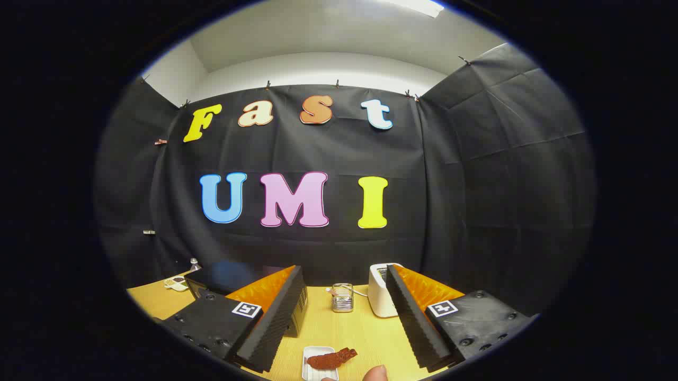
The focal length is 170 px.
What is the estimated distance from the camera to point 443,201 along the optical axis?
82.0 cm

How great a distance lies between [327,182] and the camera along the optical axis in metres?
0.862

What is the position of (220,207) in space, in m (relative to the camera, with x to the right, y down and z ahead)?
(-0.669, 0.064, 0.773)

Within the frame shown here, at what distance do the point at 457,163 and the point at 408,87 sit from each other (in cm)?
87.9

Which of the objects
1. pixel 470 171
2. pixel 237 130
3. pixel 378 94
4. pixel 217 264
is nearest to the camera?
pixel 470 171

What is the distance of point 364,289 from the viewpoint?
63.3 cm

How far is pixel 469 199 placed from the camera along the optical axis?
66.0 centimetres

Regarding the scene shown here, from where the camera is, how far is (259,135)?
844 millimetres

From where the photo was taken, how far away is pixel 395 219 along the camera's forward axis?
888mm

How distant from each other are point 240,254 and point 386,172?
3.102 ft

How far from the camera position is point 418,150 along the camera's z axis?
0.957 m

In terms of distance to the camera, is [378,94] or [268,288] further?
[378,94]

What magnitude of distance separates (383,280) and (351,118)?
3.112 ft

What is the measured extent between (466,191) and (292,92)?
3.942ft

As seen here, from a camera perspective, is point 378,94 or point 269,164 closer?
point 269,164

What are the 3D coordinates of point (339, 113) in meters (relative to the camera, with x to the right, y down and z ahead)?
(-0.022, -0.573, 0.920)

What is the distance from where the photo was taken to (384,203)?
89.0cm
